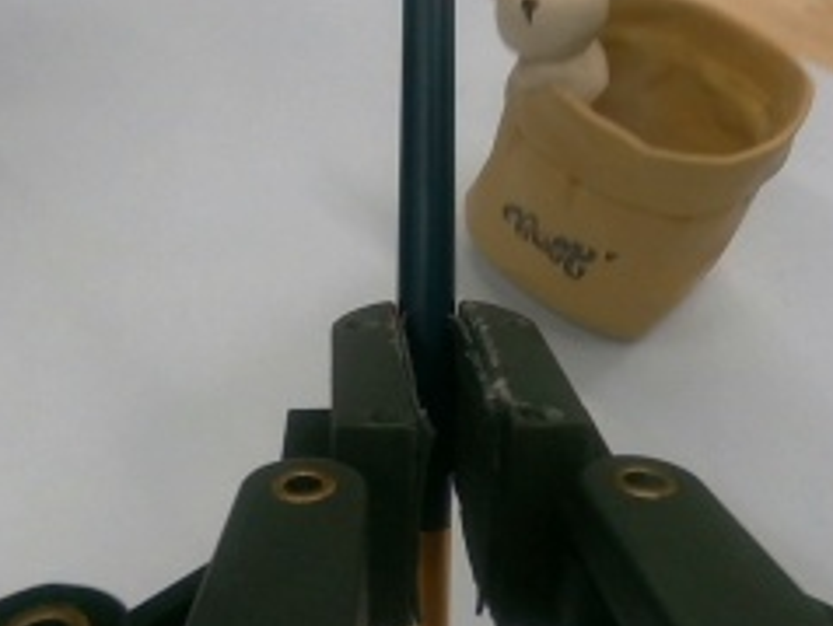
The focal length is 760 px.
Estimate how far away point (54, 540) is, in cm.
21.3
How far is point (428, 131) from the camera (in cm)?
9.1
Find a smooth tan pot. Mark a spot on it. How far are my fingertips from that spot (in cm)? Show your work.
Where the fingertips would meet: at (433, 449), depth ~ 11.2 cm
Smooth tan pot: at (617, 180), depth ~ 19.6 cm
Ahead = object depth - fingertip depth = 19.6 - 11.2 = 8.4 cm
Right of the fingertips ~ 5.5 cm
Down from the fingertips ~ -6.4 cm
Distance = sqrt(ahead**2 + right**2 + down**2) = sqrt(8.4**2 + 5.5**2 + (-6.4)**2) = 11.9 cm
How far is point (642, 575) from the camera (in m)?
0.06
